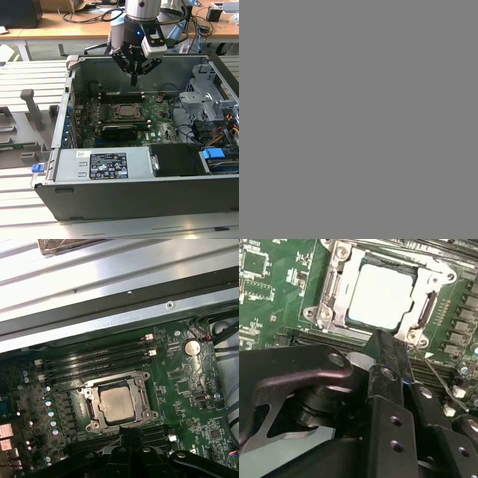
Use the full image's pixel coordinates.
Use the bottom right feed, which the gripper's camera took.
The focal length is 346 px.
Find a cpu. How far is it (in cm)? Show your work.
Pixel: (381, 296)
Opposite edges: (355, 289), (411, 306)
Size in pixels = √((411 - 355)² + (306 - 289)²) = 59 px
True size ≈ 4.4 cm
Distance from the camera = focal length × true size / size in pixels = 346 × 4.4 / 59 = 25.8 cm
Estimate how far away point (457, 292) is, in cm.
26.3
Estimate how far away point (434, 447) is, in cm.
10.1
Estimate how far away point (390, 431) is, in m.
0.090
